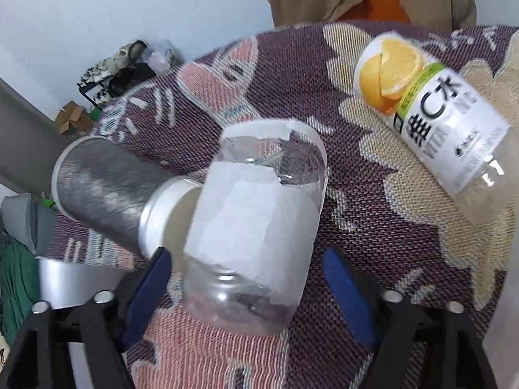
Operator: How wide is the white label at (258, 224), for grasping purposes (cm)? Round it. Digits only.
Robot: 6
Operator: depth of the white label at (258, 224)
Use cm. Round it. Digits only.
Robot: 10
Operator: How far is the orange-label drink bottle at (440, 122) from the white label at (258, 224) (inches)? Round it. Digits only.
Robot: 4
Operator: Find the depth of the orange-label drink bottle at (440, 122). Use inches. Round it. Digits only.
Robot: 4
